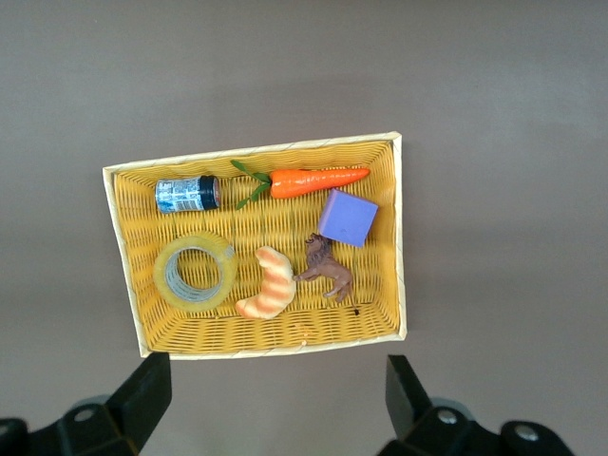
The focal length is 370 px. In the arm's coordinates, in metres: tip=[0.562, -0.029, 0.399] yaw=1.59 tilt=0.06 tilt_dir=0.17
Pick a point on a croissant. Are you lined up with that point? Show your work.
Croissant: pixel (277, 294)
Spot straight below the gripper: (293, 222)
Offset right in the picture ≈ -0.024 m
Offset up in the picture ≈ -0.100 m
Picture right, in the arm's axes = (cos(yaw), sin(yaw)) = (cos(1.59), sin(1.59)) = (-0.019, 1.000)
Picture up, in the arm's axes = (-sin(yaw), cos(yaw)) = (-1.000, -0.019)
Move = offset right × picture right + offset up × picture up = -0.024 × (-0.019, 1.000) + (-0.100) × (-1.000, -0.019) = (0.100, -0.022) m
New position = tip + move = (0.562, -0.029) + (0.100, -0.022) = (0.662, -0.051) m
Distance to move = √(0.100² + (-0.022)²) = 0.102 m
Lined up (within 0.02 m)? 0.102 ≥ 0.02, so no
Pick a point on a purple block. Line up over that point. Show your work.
Purple block: pixel (347, 218)
Spot straight below the gripper: (293, 222)
Offset right in the picture ≈ 0.072 m
Offset up in the picture ≈ 0.015 m
Picture right, in the arm's axes = (cos(yaw), sin(yaw)) = (cos(1.59), sin(1.59)) = (-0.019, 1.000)
Picture up, in the arm's axes = (-sin(yaw), cos(yaw)) = (-1.000, -0.019)
Move = offset right × picture right + offset up × picture up = 0.072 × (-0.019, 1.000) + 0.015 × (-1.000, -0.019) = (-0.016, 0.072) m
New position = tip + move = (0.562, -0.029) + (-0.016, 0.072) = (0.546, 0.043) m
Distance to move = √((-0.016)² + 0.072²) = 0.074 m
Lined up before the move (within 0.02 m)? 0.074 ≥ 0.02, so no
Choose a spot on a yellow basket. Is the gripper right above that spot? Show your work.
Yellow basket: pixel (315, 323)
Spot straight below the gripper: (293, 222)
Offset right in the picture ≈ 0.031 m
Offset up in the picture ≈ -0.151 m
Picture right, in the arm's axes = (cos(yaw), sin(yaw)) = (cos(1.59), sin(1.59)) = (-0.019, 1.000)
Picture up, in the arm's axes = (-sin(yaw), cos(yaw)) = (-1.000, -0.019)
Move = offset right × picture right + offset up × picture up = 0.031 × (-0.019, 1.000) + (-0.151) × (-1.000, -0.019) = (0.150, 0.034) m
New position = tip + move = (0.562, -0.029) + (0.150, 0.034) = (0.712, 0.005) m
Distance to move = √(0.150² + 0.034²) = 0.154 m
Lined up (within 0.02 m)? 0.154 ≥ 0.02, so no
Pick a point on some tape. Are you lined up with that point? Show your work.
Tape: pixel (188, 298)
Spot straight below the gripper: (293, 222)
Offset right in the picture ≈ -0.153 m
Offset up in the picture ≈ -0.104 m
Picture right, in the arm's axes = (cos(yaw), sin(yaw)) = (cos(1.59), sin(1.59)) = (-0.019, 1.000)
Picture up, in the arm's axes = (-sin(yaw), cos(yaw)) = (-1.000, -0.019)
Move = offset right × picture right + offset up × picture up = -0.153 × (-0.019, 1.000) + (-0.104) × (-1.000, -0.019) = (0.107, -0.151) m
New position = tip + move = (0.562, -0.029) + (0.107, -0.151) = (0.669, -0.180) m
Distance to move = √(0.107² + (-0.151)²) = 0.185 m
Lined up (within 0.02 m)? 0.185 ≥ 0.02, so no
